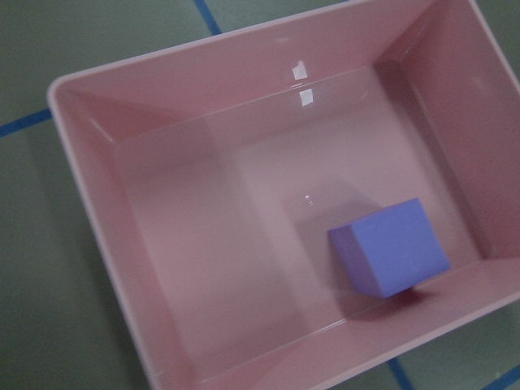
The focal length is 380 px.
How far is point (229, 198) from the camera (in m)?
0.344
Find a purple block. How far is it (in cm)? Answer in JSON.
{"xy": [388, 249], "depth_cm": 29.2}
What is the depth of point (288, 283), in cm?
33.5
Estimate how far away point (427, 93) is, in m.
0.368
